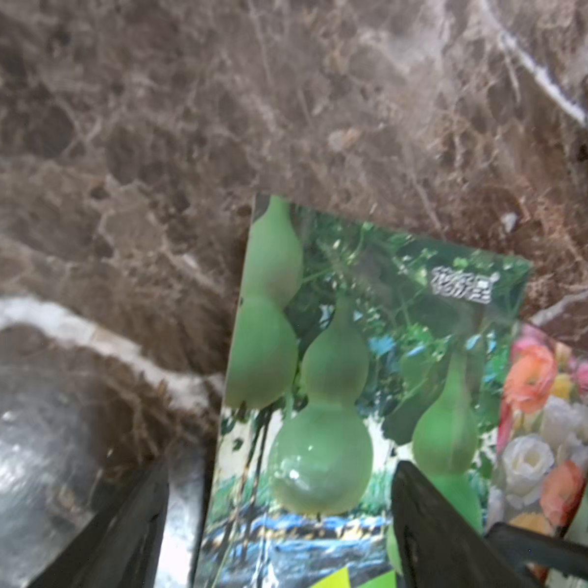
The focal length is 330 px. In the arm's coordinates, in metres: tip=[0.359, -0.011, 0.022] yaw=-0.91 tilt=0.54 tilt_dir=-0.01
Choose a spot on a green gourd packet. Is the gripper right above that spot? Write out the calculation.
Green gourd packet: at (343, 356)
Where the gripper would land: (262, 457)
Gap right in the picture ≈ 0.031 m
Gap up in the picture ≈ 0.028 m
Picture right, in the arm's axes = (cos(yaw), sin(yaw)) = (cos(-0.91), sin(-0.91)) = (0.614, -0.790)
Picture up, in the arm's axes = (-sin(yaw), cos(yaw)) = (0.790, 0.614)
Move = gap right × picture right + gap up × picture up = 0.031 × (0.614, -0.790) + 0.028 × (0.790, 0.614) = (0.041, -0.007) m
New position = tip + move = (0.359, -0.011) + (0.041, -0.007) = (0.400, -0.018) m
Distance to move = √(0.041² + (-0.007)²) = 0.042 m
Lined up (within 0.02 m)? 0.042 ≥ 0.02, so no
